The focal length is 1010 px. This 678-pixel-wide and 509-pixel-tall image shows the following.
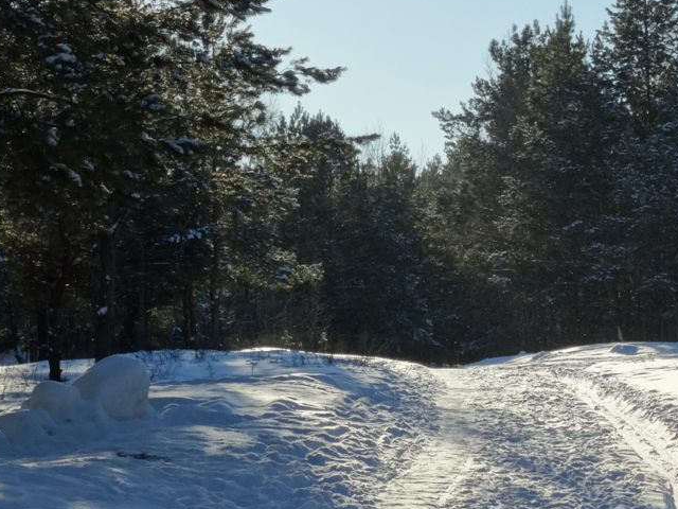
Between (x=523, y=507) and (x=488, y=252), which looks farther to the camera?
(x=488, y=252)

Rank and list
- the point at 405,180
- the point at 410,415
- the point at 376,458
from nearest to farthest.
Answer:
the point at 376,458
the point at 410,415
the point at 405,180

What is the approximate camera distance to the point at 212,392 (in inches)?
530

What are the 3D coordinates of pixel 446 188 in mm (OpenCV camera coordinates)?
(7524, -4670, 70754)

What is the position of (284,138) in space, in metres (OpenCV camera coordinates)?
(-1.28, -2.72, 23.52)

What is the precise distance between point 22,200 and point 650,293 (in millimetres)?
40268

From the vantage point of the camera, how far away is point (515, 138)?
55882 millimetres

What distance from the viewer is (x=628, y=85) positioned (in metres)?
49.8

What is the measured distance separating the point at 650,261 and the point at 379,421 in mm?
34825

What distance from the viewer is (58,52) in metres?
9.12

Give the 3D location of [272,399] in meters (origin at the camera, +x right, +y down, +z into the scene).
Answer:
(-0.87, 1.88, 13.23)

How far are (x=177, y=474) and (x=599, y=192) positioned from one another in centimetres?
4180

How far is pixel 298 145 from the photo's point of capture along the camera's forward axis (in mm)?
23067

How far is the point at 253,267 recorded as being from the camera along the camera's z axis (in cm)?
2621

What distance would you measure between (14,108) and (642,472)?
23.4 feet

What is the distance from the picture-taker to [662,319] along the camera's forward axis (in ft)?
156

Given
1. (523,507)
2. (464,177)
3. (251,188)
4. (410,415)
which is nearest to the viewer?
(523,507)

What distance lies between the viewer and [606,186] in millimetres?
48136

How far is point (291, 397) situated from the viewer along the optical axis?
44.7 ft

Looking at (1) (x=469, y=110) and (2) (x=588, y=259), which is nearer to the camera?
(2) (x=588, y=259)

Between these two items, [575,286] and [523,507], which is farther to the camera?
[575,286]

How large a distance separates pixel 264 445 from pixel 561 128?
130 feet

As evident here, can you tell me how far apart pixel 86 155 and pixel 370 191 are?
1949 inches
